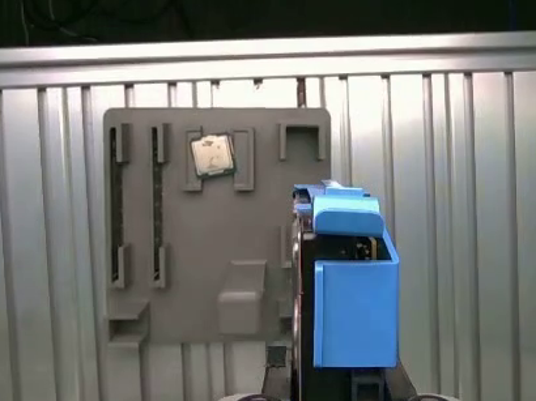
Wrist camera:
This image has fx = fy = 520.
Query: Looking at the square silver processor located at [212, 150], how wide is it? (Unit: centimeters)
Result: 3.6cm
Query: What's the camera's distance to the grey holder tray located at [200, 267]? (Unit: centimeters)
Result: 47.8cm
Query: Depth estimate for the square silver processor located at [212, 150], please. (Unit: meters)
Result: 0.463m
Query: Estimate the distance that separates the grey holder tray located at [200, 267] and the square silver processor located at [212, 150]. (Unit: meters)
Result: 0.109m
